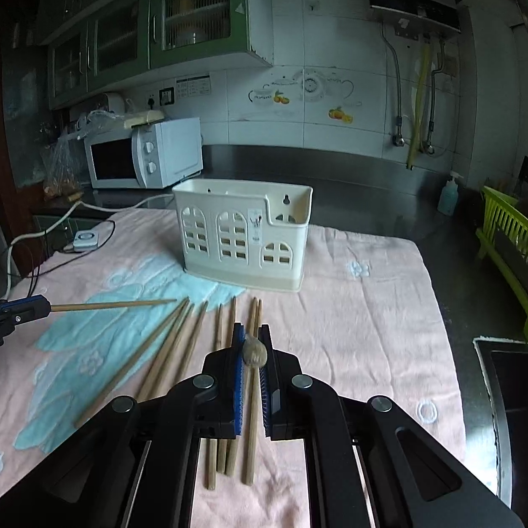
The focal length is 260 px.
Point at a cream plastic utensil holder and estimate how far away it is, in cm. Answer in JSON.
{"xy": [242, 232], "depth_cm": 34.7}
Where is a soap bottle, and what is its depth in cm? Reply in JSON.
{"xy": [450, 192], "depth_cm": 68.2}
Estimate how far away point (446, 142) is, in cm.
71.7
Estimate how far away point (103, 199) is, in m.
0.87
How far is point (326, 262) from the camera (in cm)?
44.4
